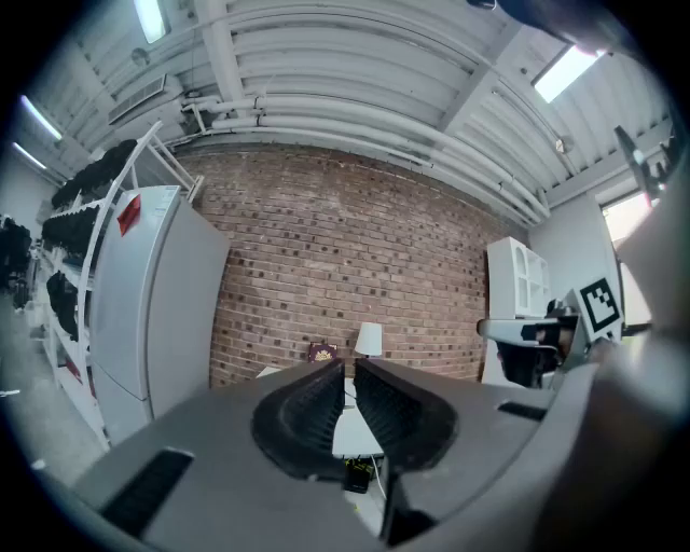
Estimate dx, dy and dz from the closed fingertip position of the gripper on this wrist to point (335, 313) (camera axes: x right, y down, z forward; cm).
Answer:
(-7.9, 17.9, 90.8)

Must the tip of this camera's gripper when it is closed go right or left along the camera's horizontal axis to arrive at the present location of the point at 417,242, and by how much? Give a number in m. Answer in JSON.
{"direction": "right", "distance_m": 0.547}

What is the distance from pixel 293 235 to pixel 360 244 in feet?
1.527

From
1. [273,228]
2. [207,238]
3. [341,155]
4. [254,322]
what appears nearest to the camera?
[207,238]

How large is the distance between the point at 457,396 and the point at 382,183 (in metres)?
1.481

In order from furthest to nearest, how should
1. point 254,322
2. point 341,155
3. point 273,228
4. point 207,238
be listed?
point 341,155, point 273,228, point 254,322, point 207,238

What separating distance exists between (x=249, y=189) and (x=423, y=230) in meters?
1.421

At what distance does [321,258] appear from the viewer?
1.063 meters

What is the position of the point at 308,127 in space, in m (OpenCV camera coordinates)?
(-0.300, -1.177, 0.995)

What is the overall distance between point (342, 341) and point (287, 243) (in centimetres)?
74.1

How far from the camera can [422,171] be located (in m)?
1.356

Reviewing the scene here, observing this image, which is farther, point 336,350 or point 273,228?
point 273,228

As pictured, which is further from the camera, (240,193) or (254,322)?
(240,193)

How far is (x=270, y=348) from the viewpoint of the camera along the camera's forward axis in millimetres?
915

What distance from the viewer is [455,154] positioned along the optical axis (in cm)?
109.0

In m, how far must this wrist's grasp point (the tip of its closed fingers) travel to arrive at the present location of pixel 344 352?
0.974

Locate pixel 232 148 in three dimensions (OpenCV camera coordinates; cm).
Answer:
(-108.6, -122.2, 110.5)

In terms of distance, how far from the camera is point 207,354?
757 millimetres

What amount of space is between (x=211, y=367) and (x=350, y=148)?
2052mm

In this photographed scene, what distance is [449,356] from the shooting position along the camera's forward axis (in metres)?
1.088

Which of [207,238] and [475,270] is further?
[475,270]

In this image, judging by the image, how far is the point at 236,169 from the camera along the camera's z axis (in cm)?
107.5

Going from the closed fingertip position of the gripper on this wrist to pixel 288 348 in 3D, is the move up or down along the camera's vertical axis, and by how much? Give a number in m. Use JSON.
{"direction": "down", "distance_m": 0.398}

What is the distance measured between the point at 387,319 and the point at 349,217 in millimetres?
775

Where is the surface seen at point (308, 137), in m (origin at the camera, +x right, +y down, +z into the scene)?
(-0.342, -1.257, 1.176)

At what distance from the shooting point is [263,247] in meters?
1.014

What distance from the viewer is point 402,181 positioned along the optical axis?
128.7 centimetres
